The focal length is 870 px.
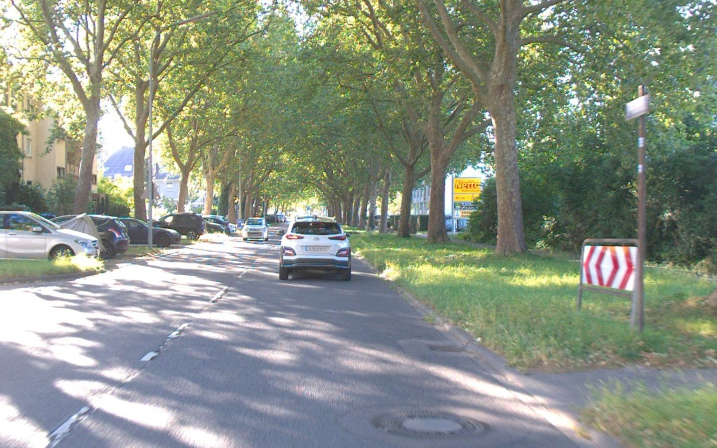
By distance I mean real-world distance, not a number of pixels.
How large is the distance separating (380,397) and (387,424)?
993 mm

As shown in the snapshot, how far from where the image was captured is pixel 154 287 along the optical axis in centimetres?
1879

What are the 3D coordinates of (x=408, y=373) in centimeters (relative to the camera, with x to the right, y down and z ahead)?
(51, 148, 906)

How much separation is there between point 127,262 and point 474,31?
46.6 ft

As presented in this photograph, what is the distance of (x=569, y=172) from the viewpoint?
40876mm

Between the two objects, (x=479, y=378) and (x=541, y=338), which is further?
(x=541, y=338)

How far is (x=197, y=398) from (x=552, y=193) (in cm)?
3880

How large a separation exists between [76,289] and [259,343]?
8.21 meters

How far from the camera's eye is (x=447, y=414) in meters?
7.18

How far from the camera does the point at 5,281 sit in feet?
60.8

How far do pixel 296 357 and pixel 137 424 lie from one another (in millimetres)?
3584

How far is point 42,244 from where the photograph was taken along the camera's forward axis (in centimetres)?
2422

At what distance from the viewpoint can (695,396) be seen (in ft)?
22.6

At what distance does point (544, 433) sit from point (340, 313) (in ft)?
26.7

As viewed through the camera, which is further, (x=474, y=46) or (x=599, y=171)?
(x=599, y=171)

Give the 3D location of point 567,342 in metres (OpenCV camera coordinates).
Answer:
(2.40, 1.30, 10.19)

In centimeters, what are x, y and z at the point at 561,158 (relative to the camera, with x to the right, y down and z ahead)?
(1080, -333, 4690)

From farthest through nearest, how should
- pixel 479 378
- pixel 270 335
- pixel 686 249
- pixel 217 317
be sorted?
pixel 686 249 → pixel 217 317 → pixel 270 335 → pixel 479 378

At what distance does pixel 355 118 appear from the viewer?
6514cm

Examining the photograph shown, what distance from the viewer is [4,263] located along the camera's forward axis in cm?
2219

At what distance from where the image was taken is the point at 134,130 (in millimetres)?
54293

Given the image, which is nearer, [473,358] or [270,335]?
[473,358]

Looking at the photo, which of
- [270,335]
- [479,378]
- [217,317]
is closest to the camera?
[479,378]
